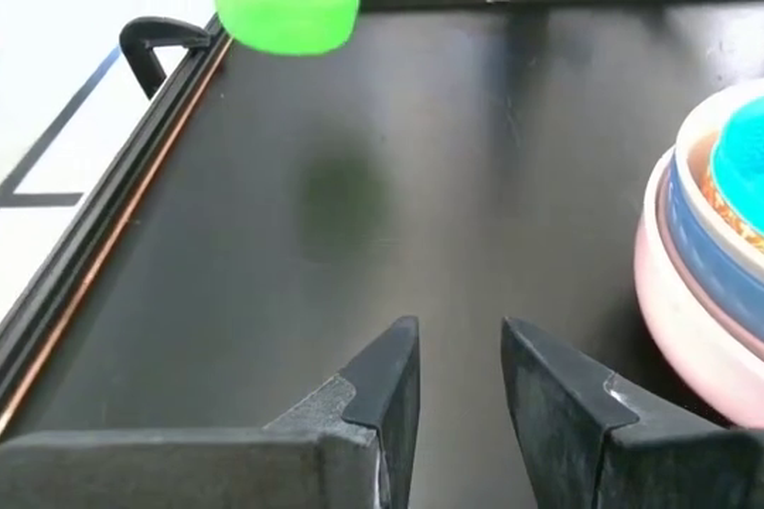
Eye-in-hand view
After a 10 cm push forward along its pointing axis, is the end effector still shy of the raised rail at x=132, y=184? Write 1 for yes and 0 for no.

1

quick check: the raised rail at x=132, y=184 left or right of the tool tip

Left.

